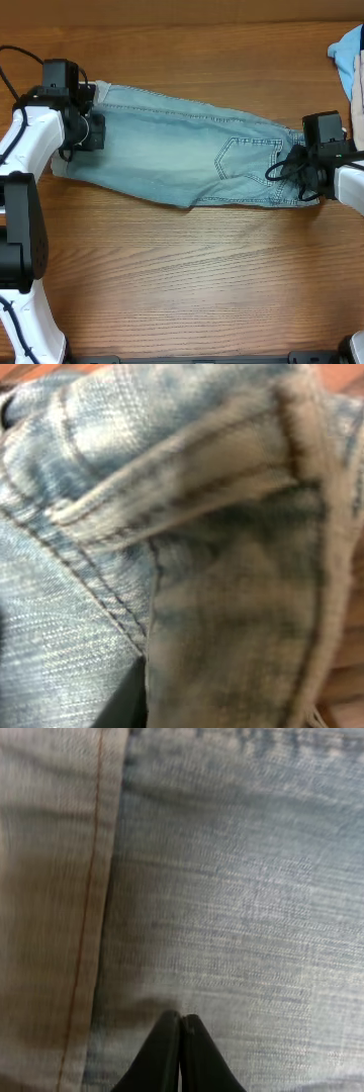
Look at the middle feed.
The distance between the lens and the surface at (36, 704) is 4.4 in.
The surface at (239, 677) sits 3.2 in from the camera.
Measured from the camera, the surface at (152, 670) is 3.2 in away.
In this image, the depth of the surface at (333, 387) is roughly 3.7 in.
